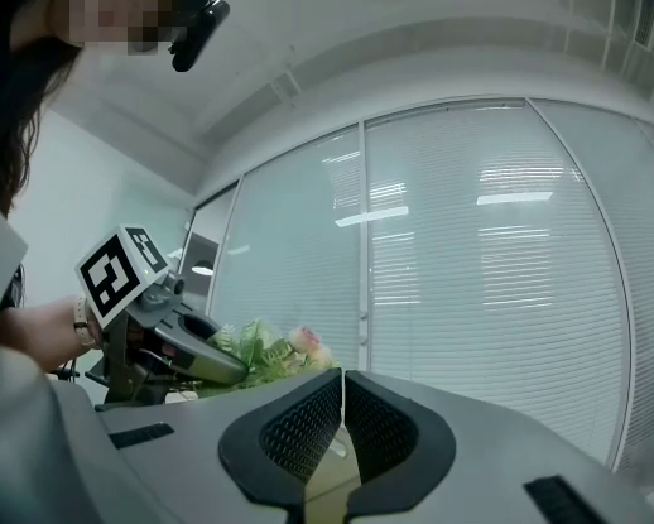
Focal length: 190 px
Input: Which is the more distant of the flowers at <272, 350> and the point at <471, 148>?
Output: the point at <471, 148>
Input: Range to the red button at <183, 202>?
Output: I don't see the red button anywhere in the frame.
